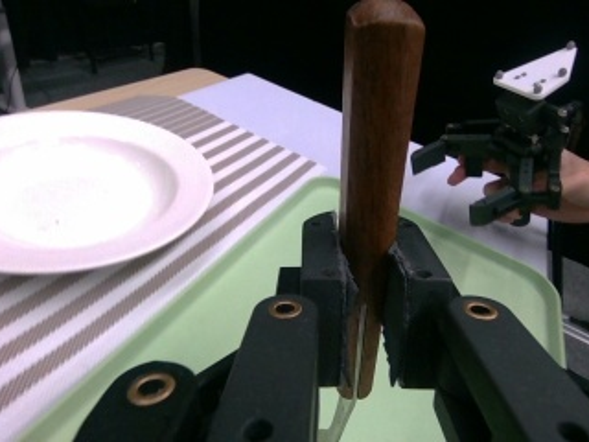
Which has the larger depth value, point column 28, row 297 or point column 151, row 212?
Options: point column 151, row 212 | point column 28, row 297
point column 151, row 212
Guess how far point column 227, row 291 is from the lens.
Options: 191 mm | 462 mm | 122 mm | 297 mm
297 mm
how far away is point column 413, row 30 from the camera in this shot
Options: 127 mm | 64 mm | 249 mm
64 mm
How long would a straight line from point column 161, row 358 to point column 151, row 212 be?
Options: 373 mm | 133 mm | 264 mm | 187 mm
133 mm
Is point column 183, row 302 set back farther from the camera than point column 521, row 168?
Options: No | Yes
No
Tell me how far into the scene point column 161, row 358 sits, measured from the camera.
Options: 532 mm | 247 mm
247 mm
